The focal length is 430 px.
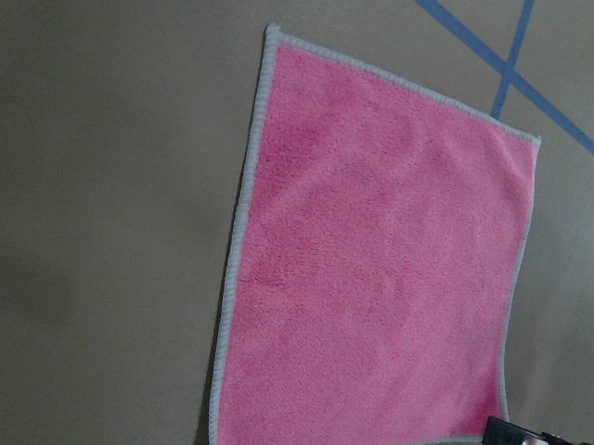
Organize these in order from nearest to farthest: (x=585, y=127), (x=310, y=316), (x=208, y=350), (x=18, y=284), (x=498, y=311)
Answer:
(x=18, y=284) → (x=208, y=350) → (x=310, y=316) → (x=498, y=311) → (x=585, y=127)

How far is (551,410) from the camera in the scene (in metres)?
0.41

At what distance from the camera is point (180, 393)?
22.1 cm

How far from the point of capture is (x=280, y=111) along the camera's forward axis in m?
0.23

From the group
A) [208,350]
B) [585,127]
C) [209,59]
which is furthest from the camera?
[585,127]

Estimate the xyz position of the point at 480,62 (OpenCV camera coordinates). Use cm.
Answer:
(12.7, -11.2, 29.8)

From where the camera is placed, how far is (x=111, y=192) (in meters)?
0.19

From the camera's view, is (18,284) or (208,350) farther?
(208,350)

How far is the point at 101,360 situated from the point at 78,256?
0.166ft

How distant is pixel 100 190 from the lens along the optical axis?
190 millimetres

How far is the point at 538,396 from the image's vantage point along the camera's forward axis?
0.40 metres

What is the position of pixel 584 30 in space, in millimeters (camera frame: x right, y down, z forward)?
(238, -161, 354)

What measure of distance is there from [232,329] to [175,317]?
0.101 feet

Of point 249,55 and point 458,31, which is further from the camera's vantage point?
point 458,31

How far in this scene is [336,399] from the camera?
0.27 meters

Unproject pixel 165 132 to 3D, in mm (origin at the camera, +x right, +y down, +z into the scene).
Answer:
(-61, -43, 201)

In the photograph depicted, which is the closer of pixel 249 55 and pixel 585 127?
pixel 249 55

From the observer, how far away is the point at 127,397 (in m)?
0.21

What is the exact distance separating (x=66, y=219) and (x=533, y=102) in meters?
0.33

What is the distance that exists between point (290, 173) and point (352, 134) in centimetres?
4.6

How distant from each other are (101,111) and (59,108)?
0.02m

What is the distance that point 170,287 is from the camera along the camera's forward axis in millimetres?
211

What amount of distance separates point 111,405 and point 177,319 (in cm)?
5.0
